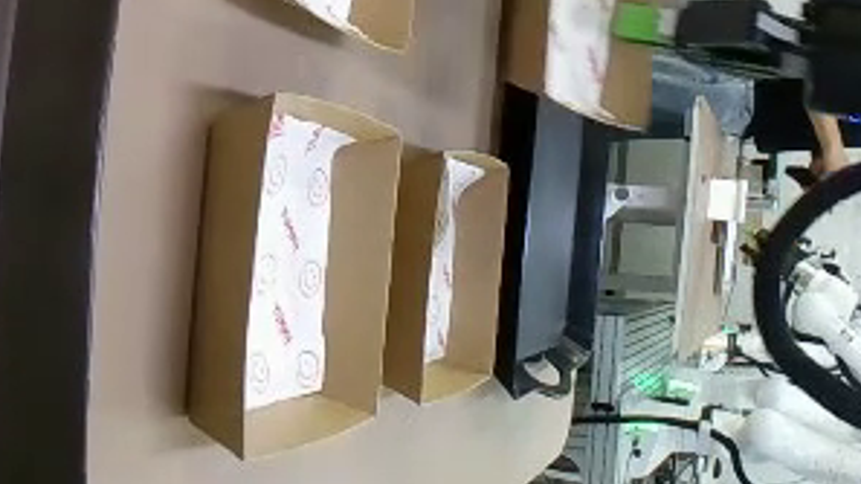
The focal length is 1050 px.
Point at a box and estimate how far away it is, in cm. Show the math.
Pixel: (366, 175)
Opposite edges: (278, 450), (308, 101)
Apparent size = √((308 − 278)² + (450 − 101)²) = 350 px
True size ≈ 15.7 cm
Distance = focal length × true size ÷ apparent size = 1050 × 15.7 ÷ 350 = 47.1 cm
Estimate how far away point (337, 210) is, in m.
0.511
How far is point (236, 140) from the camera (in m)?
0.396
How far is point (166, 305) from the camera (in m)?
0.381
